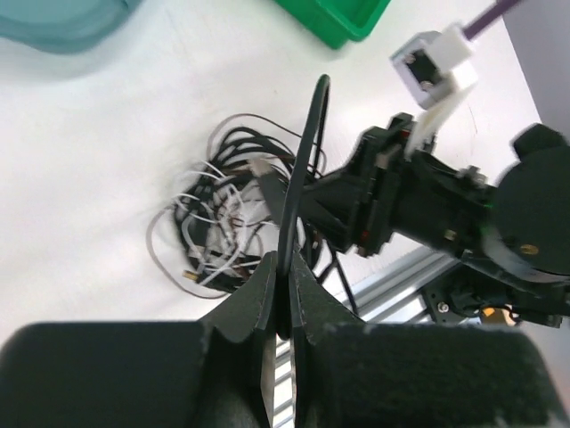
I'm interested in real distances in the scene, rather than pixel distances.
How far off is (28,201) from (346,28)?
1.266ft

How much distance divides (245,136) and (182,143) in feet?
0.239

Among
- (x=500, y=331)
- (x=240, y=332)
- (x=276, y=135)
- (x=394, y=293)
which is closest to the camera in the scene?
(x=500, y=331)

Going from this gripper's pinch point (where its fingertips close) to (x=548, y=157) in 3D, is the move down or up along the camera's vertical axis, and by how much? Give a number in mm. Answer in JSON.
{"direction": "up", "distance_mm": 47}

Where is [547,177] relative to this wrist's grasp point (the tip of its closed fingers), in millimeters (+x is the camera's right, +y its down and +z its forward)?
(128, -37, 7)

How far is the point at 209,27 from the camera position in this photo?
41.2 cm

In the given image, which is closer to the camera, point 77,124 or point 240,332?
point 240,332

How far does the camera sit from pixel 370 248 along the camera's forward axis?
0.851 feet

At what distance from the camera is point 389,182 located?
0.741 ft

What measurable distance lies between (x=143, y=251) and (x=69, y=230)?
0.074 m

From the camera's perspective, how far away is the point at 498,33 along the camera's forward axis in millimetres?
557

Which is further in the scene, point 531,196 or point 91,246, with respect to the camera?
point 91,246

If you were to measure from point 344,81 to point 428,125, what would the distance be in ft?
0.907

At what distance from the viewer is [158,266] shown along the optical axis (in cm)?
37.6

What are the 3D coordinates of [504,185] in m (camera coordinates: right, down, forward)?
(0.115, -0.018, 0.171)

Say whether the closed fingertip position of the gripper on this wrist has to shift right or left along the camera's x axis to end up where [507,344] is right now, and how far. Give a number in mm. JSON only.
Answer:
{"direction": "right", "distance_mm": 23}

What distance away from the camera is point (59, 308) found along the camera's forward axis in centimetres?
34.8

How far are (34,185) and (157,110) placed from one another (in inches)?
5.68

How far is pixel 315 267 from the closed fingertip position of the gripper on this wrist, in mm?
277

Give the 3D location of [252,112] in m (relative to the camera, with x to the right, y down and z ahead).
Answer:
(-0.028, -0.130, 0.419)

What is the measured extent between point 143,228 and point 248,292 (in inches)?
12.08

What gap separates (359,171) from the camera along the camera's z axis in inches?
9.68

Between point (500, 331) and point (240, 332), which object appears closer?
point (500, 331)

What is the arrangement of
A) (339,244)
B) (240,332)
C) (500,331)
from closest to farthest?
1. (500,331)
2. (240,332)
3. (339,244)

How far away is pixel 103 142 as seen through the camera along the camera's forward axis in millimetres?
369

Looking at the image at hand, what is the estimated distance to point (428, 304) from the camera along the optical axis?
465mm

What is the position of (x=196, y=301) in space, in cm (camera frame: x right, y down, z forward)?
(-8.7, 8.8, 38.5)
